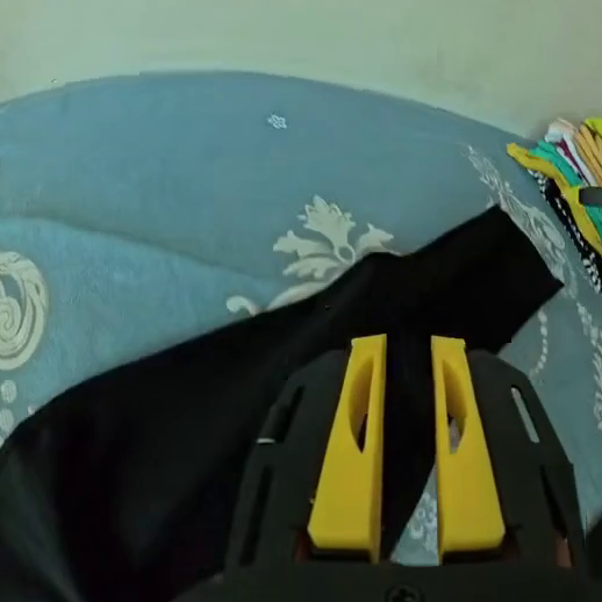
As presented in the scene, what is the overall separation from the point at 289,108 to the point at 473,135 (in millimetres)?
547

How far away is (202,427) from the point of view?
0.924 ft

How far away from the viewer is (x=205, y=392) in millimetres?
300

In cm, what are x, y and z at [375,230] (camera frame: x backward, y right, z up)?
(-46.4, 10.4, 10.4)

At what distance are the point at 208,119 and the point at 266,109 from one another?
0.105 m

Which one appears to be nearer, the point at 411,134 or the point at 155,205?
the point at 155,205

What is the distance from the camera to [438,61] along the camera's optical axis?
63.8 cm

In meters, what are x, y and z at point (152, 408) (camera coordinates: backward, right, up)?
(-0.285, -0.142, -0.091)

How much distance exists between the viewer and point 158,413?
28.3 centimetres

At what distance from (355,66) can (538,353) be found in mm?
694

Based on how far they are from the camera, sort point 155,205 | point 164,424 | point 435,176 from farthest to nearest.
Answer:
point 435,176 > point 155,205 > point 164,424

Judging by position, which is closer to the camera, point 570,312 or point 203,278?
point 203,278

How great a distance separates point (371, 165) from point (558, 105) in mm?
917

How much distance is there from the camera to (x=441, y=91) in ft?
2.382

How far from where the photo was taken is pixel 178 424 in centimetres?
28.0

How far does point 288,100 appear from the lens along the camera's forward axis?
562 mm

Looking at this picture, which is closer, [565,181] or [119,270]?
[119,270]

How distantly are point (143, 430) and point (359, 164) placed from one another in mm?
485

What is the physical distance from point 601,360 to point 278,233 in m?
0.687

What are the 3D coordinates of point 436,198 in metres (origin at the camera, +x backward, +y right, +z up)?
(-0.551, 0.235, 0.195)

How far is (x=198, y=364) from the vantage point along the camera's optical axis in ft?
1.030

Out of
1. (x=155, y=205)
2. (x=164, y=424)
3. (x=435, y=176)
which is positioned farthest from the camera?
(x=435, y=176)

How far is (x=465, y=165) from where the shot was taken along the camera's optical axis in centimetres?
65.7
